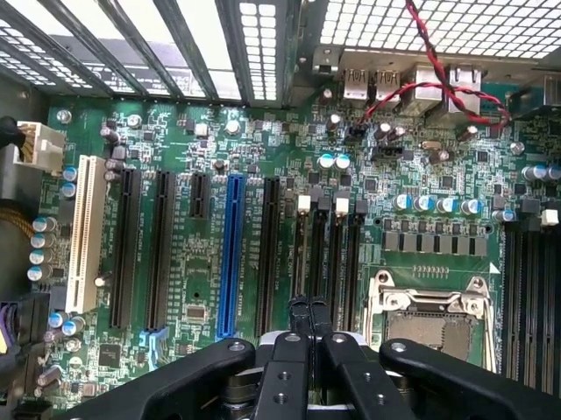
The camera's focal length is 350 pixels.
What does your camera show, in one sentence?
It shows my black gripper in front of a green computer motherboard with many slots and a processor socket, mounted inside an open metal case.

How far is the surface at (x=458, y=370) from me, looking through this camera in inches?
3.5

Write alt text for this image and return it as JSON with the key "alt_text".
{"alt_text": "A black robot gripper in front of a green motherboard with expansion slots and a processor socket inside a metal computer case"}

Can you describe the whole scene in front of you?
I'm looking at a green computer motherboard inside a metal case, with a row of black, blue and cream expansion slots on the left and a processor socket with a metal frame towards the lower right. Long black slots stand beside the socket, and a twisted red and black cable runs across the top right near the perforated metal of the case. My black gripper reaches in from the bottom of the view.

